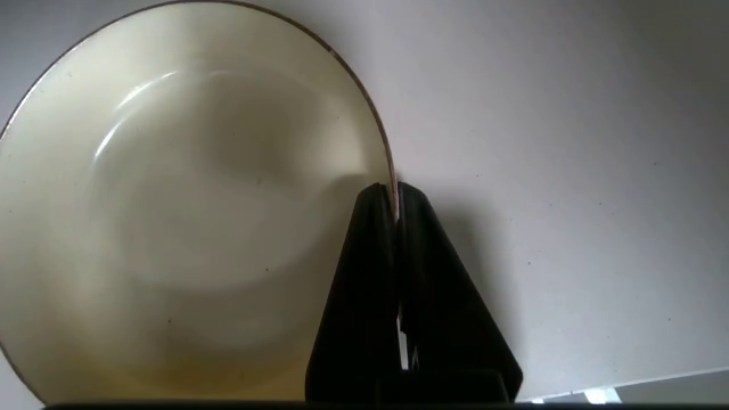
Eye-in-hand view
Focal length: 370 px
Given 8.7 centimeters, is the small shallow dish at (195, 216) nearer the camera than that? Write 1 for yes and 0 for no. 0
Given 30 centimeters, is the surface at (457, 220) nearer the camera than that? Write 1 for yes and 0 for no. 1
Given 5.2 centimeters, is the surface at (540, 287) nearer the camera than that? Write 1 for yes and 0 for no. 0
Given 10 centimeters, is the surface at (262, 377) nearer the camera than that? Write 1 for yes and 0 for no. 0
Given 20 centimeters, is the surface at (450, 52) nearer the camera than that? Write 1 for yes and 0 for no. 1
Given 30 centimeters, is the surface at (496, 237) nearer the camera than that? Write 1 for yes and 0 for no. 1
